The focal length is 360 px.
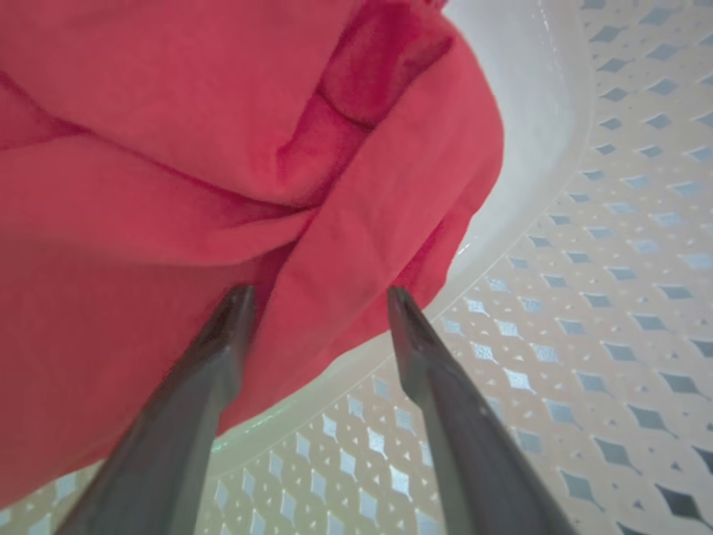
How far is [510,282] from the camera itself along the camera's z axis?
140 millimetres

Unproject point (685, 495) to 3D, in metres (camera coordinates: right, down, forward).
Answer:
(0.073, 0.050, 0.079)

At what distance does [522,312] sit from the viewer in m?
0.130

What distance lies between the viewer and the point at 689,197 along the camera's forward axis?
11.9 cm

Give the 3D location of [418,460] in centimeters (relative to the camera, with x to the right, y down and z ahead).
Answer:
(2.0, 6.2, 11.4)

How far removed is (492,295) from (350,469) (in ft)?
0.270

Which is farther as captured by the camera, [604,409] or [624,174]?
[624,174]

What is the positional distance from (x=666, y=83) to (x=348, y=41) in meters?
0.115

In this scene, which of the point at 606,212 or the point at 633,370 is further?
the point at 606,212

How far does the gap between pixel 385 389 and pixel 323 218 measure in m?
0.077

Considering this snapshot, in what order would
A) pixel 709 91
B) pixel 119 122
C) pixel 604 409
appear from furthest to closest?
1. pixel 709 91
2. pixel 604 409
3. pixel 119 122

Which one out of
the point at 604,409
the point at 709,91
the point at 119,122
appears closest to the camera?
the point at 119,122

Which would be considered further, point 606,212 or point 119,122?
point 606,212

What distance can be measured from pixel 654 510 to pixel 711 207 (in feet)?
0.291

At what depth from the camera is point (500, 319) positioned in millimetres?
133

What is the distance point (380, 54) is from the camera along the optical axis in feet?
0.291

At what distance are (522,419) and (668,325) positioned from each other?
4.7cm

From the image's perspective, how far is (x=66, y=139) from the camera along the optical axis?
0.240 ft

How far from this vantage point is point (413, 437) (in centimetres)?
12.0

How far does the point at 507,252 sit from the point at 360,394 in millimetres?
81

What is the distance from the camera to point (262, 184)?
0.084 m

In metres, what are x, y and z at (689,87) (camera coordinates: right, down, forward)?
(0.108, -0.059, 0.124)

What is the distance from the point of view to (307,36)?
78mm
